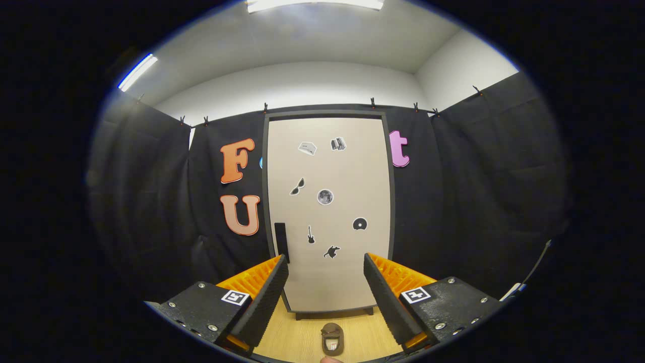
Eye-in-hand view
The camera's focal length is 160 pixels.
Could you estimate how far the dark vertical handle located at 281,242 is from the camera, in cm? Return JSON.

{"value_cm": 41.7}

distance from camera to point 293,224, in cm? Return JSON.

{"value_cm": 43.0}

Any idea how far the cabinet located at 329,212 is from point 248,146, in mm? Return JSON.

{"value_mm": 901}

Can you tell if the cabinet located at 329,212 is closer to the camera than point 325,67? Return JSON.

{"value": true}

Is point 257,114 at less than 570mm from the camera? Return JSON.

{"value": false}

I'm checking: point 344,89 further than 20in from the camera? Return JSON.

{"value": true}

